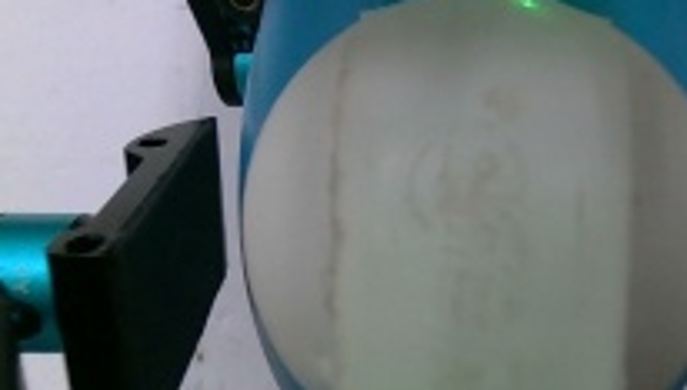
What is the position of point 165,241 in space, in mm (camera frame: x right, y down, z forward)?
(-21, 5, 89)

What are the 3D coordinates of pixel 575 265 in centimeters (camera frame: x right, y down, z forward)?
(2.0, 0.6, 6.2)

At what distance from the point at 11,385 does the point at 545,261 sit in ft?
0.150

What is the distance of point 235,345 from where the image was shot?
31.9 centimetres

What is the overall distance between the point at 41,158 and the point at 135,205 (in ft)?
0.911

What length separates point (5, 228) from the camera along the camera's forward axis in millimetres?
85

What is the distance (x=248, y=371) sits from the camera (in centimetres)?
31.8

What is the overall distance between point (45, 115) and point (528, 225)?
317mm

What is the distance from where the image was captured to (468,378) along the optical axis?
0.063 metres

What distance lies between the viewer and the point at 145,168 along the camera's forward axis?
9.5 cm

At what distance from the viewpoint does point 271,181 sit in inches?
3.26

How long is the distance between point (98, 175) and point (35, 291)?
263 millimetres

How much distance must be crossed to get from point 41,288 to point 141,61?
26.5 cm

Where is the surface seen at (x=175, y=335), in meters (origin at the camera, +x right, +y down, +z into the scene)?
(-0.021, 0.017, 0.092)

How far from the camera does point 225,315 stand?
32.0 centimetres

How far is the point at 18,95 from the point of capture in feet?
1.116

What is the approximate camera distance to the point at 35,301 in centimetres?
8.1
